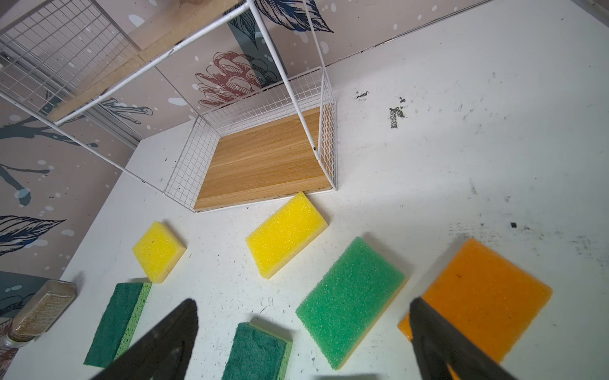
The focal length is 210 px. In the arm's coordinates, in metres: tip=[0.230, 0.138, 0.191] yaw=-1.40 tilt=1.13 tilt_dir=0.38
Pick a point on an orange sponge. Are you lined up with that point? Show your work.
Orange sponge: pixel (485, 294)
Where the gripper would land, going straight down: (363, 331)
Offset right in the picture ≈ 0.116 m
Offset up in the picture ≈ 0.024 m
Picture right, in the arm's axes = (cos(yaw), sin(yaw)) = (cos(-1.40), sin(-1.40)) = (0.170, -0.985)
Picture up, in the arm's axes = (-sin(yaw), cos(yaw)) = (0.985, 0.170)
Move = offset right × picture right + offset up × picture up = 0.116 × (0.170, -0.985) + 0.024 × (0.985, 0.170) = (0.043, -0.110) m
New position = tip + move = (0.230, 0.138) + (0.043, -0.110) = (0.273, 0.028) m
Distance to move = √(0.043² + (-0.110)²) = 0.118 m
Lined up (within 0.02 m)? 0.118 ≥ 0.02, so no
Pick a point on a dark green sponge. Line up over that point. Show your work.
Dark green sponge: pixel (127, 300)
Where the gripper would land, going straight down: (363, 331)
Offset right in the picture ≈ -0.401 m
Offset up in the picture ≈ 0.053 m
Picture right, in the arm's axes = (cos(yaw), sin(yaw)) = (cos(-1.40), sin(-1.40)) = (0.170, -0.985)
Picture up, in the arm's axes = (-sin(yaw), cos(yaw)) = (0.985, 0.170)
Move = offset right × picture right + offset up × picture up = -0.401 × (0.170, -0.985) + 0.053 × (0.985, 0.170) = (-0.016, 0.404) m
New position = tip + move = (0.230, 0.138) + (-0.016, 0.404) = (0.214, 0.542) m
Distance to move = √((-0.016)² + 0.404²) = 0.404 m
Lined up already (within 0.02 m)? 0.404 ≥ 0.02, so no
